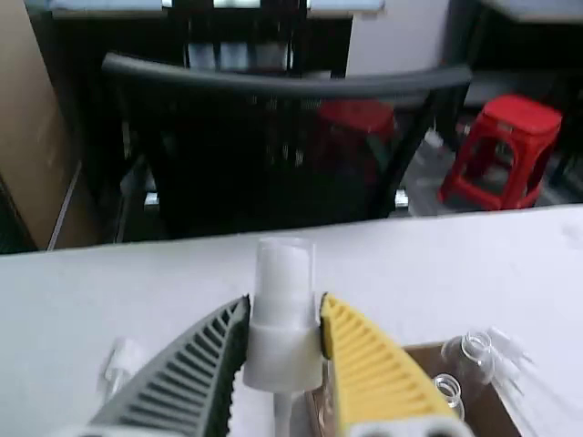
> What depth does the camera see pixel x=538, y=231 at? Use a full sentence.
From where the picture was taken, pixel x=538, y=231 is about 22.5 inches away.
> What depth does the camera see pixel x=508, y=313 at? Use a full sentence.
From where the picture was taken, pixel x=508, y=313 is about 18.8 inches away.
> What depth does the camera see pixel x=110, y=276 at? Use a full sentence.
From where the picture was taken, pixel x=110, y=276 is about 18.0 inches away.
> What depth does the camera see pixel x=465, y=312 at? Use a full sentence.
From where the picture was taken, pixel x=465, y=312 is about 18.5 inches away.
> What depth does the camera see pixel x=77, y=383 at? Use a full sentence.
From where the picture was taken, pixel x=77, y=383 is about 14.7 inches away.
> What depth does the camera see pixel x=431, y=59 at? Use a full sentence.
From where the picture was taken, pixel x=431, y=59 is about 79.8 inches away.
